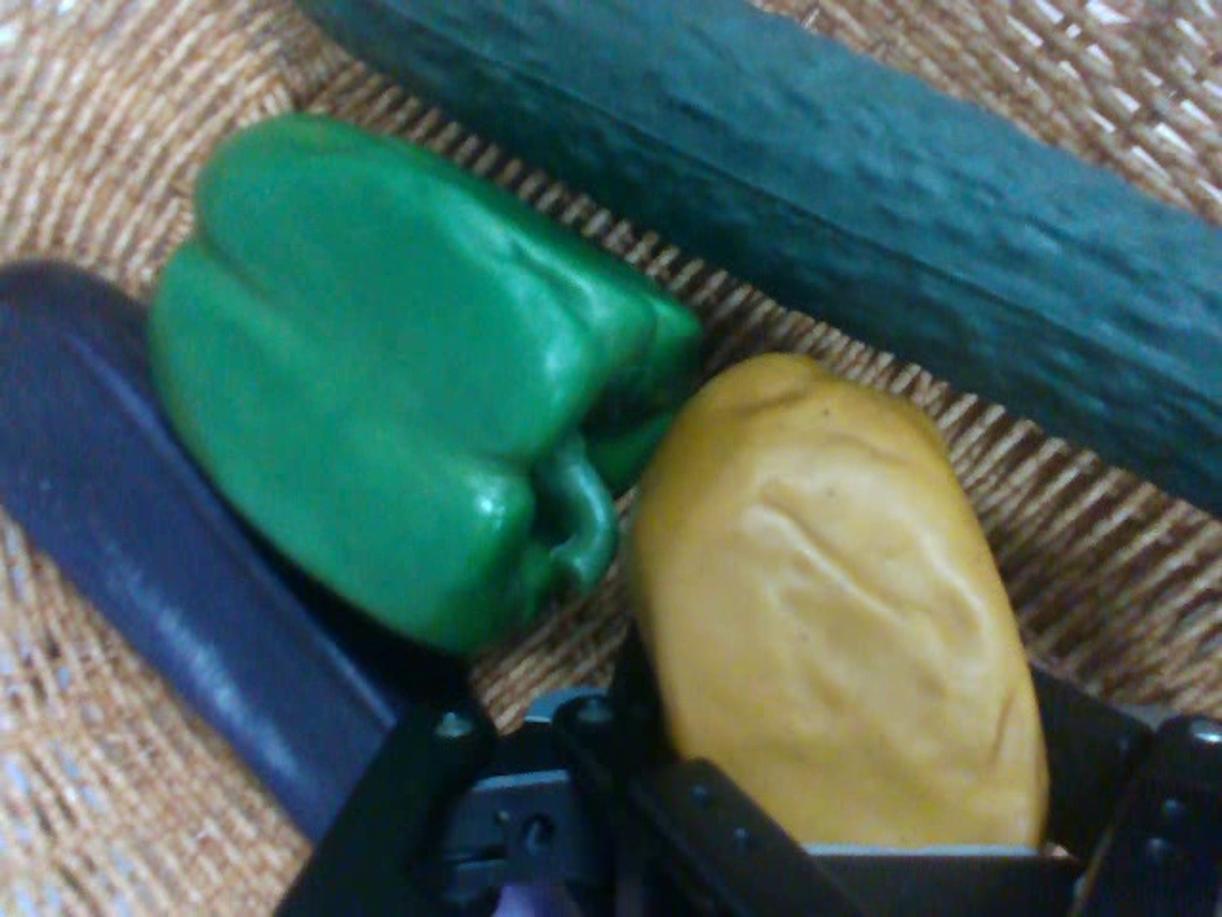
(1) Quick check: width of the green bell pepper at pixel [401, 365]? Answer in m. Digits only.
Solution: 0.079
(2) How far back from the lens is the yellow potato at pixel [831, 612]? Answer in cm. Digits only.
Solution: 13.3
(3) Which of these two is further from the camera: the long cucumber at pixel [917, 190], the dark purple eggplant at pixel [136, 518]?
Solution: dark purple eggplant
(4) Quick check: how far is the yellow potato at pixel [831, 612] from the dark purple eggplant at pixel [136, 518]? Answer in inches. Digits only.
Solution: 4.7
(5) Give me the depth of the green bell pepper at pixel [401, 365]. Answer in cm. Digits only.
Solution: 17.2
